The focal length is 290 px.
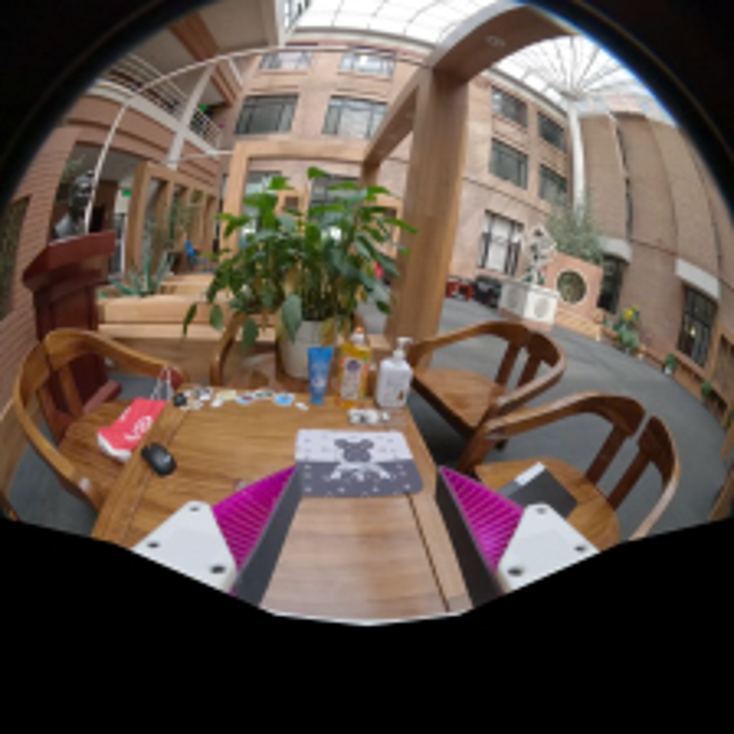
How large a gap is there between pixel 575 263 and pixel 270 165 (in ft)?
27.114

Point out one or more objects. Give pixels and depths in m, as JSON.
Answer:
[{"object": "round wooden table", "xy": [362, 558], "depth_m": 0.373}, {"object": "small dark mouse", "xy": [158, 460], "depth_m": 0.429}, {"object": "red packet", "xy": [132, 421], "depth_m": 0.699}, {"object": "potted plant", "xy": [312, 247], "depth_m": 1.149}]

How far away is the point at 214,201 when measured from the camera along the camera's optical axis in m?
6.190

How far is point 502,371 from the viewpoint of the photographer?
1.530m

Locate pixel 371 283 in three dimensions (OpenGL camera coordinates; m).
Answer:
(0.015, 0.287, -0.969)

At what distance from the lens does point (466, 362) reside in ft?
9.362

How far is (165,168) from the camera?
11.811 ft

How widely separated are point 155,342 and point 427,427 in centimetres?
190.3

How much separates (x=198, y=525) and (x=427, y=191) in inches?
75.63

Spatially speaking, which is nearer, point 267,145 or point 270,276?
point 270,276

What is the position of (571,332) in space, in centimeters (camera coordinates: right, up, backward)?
(522.2, 85.8, -592.1)

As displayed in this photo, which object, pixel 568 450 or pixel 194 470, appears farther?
pixel 568 450

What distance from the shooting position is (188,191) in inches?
192.74

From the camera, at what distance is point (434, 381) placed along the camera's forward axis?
142.2 cm

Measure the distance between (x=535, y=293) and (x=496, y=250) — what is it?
246.9cm

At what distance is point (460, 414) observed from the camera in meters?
1.138

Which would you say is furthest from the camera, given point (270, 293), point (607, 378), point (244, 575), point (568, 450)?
point (607, 378)

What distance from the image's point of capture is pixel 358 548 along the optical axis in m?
0.390
